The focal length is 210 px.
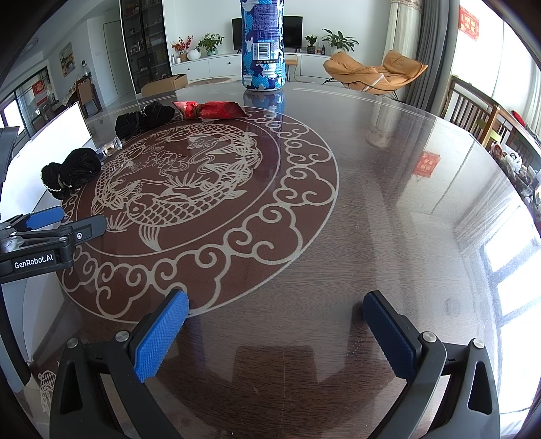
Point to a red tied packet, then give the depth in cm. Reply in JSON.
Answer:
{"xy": [210, 110], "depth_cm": 24.5}

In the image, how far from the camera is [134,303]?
11.1 centimetres

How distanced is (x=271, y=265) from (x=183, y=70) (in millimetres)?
3244

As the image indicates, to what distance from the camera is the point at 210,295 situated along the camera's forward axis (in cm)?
11.8

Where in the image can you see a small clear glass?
[112,148]

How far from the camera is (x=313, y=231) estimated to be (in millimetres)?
145

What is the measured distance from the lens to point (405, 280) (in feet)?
0.398

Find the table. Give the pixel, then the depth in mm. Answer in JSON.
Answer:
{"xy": [389, 220], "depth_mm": 153}

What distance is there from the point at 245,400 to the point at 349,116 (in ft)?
1.184

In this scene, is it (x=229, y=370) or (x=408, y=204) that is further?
(x=408, y=204)

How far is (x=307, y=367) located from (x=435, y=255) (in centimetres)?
13.1

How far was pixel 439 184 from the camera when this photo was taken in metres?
0.188

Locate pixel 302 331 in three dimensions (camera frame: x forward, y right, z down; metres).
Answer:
(0.106, 0.016, 0.055)

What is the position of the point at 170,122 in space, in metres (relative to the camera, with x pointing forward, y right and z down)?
(0.274, -0.168, -0.177)

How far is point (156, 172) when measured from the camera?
192 millimetres

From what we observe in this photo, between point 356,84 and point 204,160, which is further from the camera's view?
point 356,84

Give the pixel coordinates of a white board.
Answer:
(57, 135)

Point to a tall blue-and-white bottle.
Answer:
[264, 47]

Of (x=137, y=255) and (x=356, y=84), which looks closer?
(x=137, y=255)

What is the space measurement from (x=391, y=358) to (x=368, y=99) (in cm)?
47.4

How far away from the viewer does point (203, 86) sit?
0.408 m

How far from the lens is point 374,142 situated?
0.755 ft
